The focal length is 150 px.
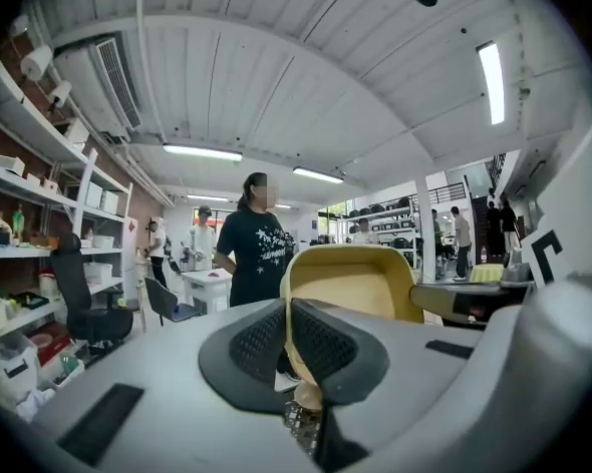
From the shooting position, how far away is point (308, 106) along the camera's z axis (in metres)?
1.591

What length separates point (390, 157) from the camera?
2628mm

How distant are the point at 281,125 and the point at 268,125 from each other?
0.199 m

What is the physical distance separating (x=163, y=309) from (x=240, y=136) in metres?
2.604

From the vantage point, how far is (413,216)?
262.4cm

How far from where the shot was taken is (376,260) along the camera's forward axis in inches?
7.23

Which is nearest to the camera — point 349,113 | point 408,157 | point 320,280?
point 320,280

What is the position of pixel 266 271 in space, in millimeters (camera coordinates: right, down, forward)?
(-165, 196, 829)

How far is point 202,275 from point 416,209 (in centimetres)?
425.7

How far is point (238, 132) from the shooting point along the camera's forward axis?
6.578ft

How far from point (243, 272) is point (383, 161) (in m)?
3.499

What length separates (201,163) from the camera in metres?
2.744

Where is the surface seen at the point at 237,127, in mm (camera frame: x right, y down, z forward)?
(-894, -1677, 1893)

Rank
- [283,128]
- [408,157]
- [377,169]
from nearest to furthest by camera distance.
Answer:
[283,128]
[408,157]
[377,169]

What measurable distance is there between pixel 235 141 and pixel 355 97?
1998 millimetres

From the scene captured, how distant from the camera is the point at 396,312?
0.166m

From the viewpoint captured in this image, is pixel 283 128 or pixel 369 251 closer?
pixel 369 251

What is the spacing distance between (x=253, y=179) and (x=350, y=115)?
6.333 feet

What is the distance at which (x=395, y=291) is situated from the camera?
0.575 feet

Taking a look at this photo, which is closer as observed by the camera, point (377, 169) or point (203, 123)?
point (203, 123)

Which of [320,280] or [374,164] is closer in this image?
[320,280]

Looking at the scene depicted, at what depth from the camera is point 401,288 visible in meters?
0.170

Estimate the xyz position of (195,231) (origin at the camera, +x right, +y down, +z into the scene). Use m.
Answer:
(-1.440, -0.050, 1.904)
